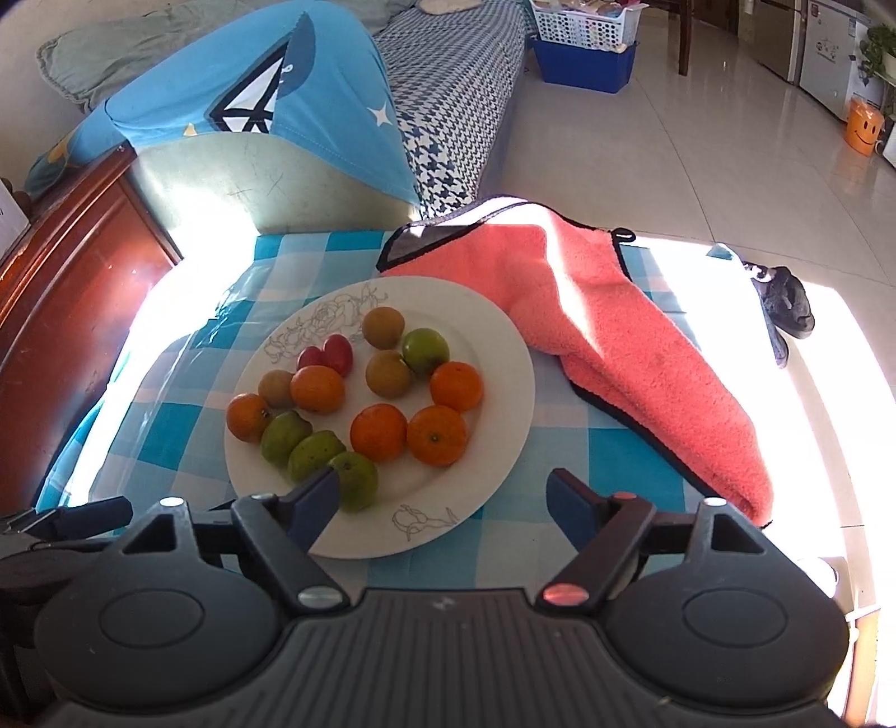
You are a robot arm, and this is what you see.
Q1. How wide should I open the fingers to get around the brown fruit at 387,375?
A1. The breadth of the brown fruit at 387,375 is about 3cm.

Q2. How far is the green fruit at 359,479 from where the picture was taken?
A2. The green fruit at 359,479 has a depth from the camera of 21cm.

